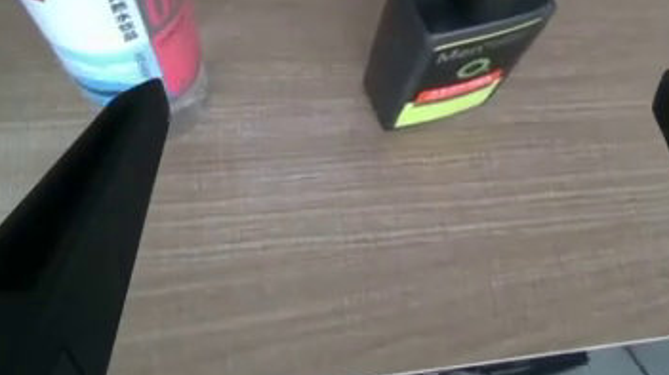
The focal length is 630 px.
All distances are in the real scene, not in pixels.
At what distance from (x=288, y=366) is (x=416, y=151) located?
12.3cm

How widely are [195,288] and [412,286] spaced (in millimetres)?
102

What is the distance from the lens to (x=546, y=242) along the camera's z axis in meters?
0.321

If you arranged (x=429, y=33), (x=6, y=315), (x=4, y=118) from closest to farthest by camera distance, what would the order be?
(x=6, y=315), (x=429, y=33), (x=4, y=118)

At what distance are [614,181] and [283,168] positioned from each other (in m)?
0.179

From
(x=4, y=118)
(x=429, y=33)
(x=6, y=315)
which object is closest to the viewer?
(x=6, y=315)

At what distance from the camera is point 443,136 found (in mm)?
331

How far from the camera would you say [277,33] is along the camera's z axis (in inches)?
13.28

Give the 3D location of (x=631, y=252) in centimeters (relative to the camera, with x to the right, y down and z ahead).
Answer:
(15.6, 3.4, 32.5)

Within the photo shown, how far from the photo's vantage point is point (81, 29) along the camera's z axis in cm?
20.6

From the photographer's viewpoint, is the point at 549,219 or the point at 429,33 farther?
the point at 549,219

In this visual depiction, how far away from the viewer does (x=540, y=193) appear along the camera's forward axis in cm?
32.9

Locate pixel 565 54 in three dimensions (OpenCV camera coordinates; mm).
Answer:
(135, -78, 355)

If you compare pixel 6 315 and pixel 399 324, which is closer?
pixel 6 315

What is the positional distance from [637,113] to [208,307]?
0.842 ft

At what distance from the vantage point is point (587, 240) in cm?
32.4

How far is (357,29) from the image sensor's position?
0.344m

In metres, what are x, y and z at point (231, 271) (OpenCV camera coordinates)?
(-0.048, 0.039, 0.300)

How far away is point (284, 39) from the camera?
33.7cm

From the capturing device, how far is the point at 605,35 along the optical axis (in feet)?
1.186

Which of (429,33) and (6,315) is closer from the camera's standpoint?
(6,315)

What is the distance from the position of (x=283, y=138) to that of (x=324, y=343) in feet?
0.337

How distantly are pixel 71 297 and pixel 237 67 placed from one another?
258 millimetres
